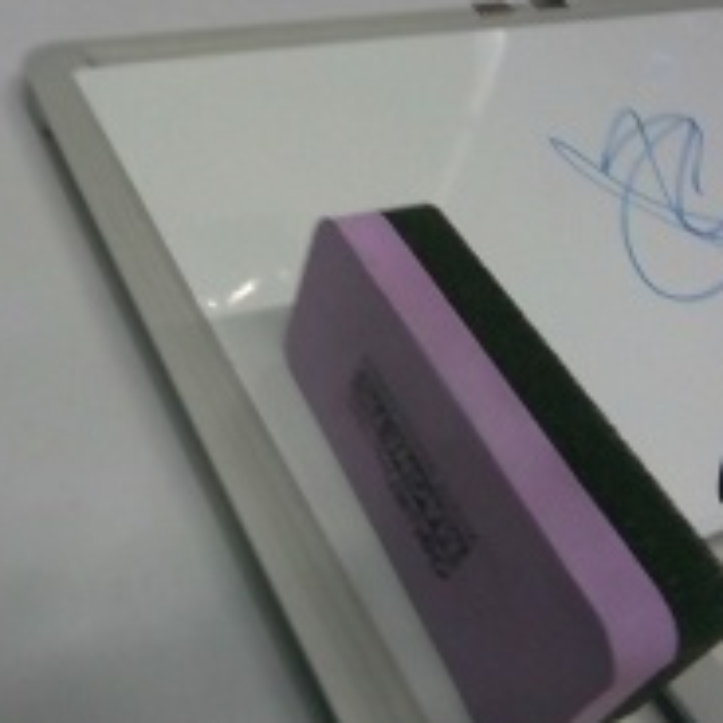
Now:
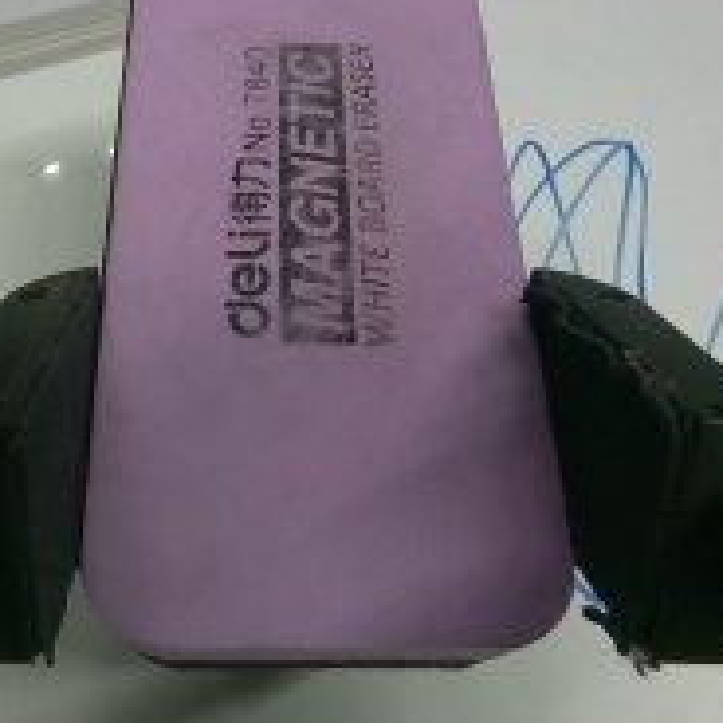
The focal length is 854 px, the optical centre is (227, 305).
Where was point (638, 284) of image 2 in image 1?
[692, 179]
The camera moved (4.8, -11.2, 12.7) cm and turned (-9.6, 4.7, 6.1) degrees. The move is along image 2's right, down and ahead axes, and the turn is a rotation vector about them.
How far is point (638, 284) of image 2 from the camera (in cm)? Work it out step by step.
Same point in image 1: (692, 179)
Lens distortion: small
Corrected for the turn = (692, 179) rotated by (9.6, -4.7, -6.1) degrees = (599, -10)
Parallax in y = -10 − 284 = -294 px
Pixels from centre = -10 − 305 = -315 px
Depth = (focal length × move down − pixels from centre × move ahead) ÷ parallax = (854 × (-11.2) − (-315) × 12.7) ÷ (-294) = (-9564.8 − (-4000.5)) ÷ (-294) = -5564.3 ÷ (-294) = 18.9 cm
